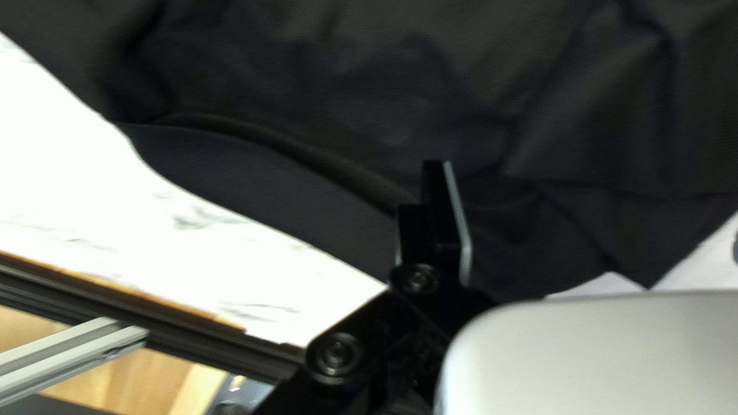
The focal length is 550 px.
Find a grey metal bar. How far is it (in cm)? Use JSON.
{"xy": [4, 379], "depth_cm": 26.4}
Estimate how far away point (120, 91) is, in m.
0.19
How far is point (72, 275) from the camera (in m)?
0.30
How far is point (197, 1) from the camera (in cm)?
18.1
